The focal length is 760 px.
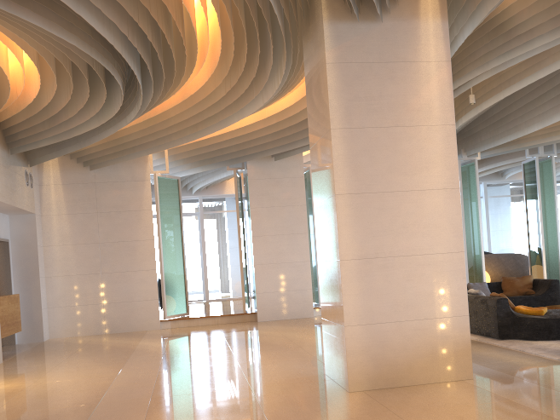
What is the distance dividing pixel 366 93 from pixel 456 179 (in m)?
1.21

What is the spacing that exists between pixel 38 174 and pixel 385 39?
11050 mm

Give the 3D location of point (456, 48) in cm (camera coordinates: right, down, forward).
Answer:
(197, -181, 843)

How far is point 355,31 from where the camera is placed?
23.9 ft

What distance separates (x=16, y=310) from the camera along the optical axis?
13.5 metres

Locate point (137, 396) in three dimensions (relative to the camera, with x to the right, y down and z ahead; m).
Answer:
(-1.46, 1.92, 7.82)

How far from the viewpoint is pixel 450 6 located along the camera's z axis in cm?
800

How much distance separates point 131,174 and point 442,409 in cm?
1194

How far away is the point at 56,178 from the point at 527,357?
1138 cm

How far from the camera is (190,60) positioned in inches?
417

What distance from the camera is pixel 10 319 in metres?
13.0

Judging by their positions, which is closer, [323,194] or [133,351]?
[323,194]

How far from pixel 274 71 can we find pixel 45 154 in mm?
6427

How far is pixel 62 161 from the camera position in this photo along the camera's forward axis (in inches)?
653

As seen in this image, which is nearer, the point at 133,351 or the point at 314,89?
the point at 314,89

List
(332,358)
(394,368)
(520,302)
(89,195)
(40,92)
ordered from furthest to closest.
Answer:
(89,195) → (520,302) → (40,92) → (332,358) → (394,368)

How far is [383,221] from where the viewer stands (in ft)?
23.6

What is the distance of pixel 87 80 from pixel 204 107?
267cm

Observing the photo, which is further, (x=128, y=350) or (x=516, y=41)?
(x=128, y=350)

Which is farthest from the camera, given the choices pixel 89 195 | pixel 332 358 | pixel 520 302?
pixel 89 195

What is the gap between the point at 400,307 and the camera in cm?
714

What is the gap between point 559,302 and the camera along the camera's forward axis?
13.7 m

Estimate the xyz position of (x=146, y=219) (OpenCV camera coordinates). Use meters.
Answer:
(-2.88, 0.21, 16.69)
